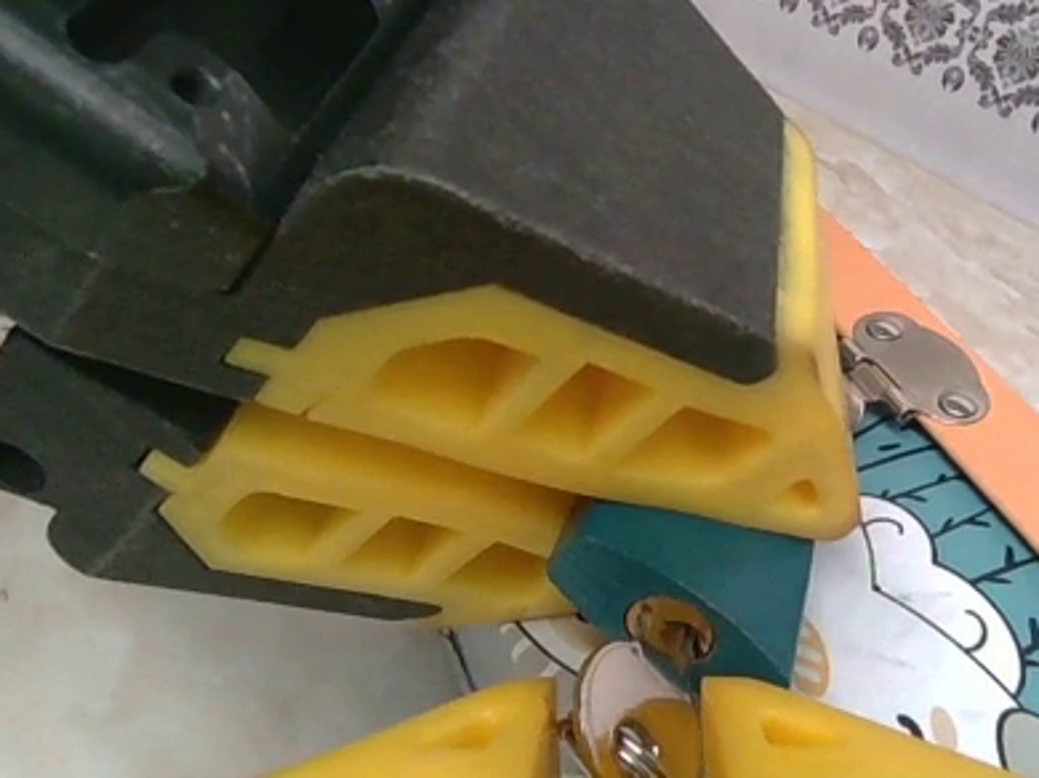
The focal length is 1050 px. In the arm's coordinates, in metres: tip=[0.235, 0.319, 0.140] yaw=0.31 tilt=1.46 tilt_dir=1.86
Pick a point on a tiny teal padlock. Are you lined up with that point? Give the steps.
Tiny teal padlock: at (709, 592)
Where the gripper would land if lowered vertically: (619, 763)
Gap right in the image ≈ 0.004 m
Gap up in the image ≈ 0.007 m
Image right, in the arm's axes = (cos(yaw), sin(yaw)) = (cos(0.31), sin(0.31)) = (0.952, 0.305)
Image up, in the arm's axes = (-sin(yaw), cos(yaw)) = (-0.305, 0.952)
Move = gap right × image right + gap up × image up = 0.004 × (0.952, 0.305) + 0.007 × (-0.305, 0.952) = (0.002, 0.008) m
New position = tip + move = (0.235, 0.319) + (0.002, 0.008) = (0.237, 0.327) m
Distance to move = √(0.002² + 0.008²) = 0.008 m
Lined up (within 0.02 m)? 0.008 < 0.02, so yes
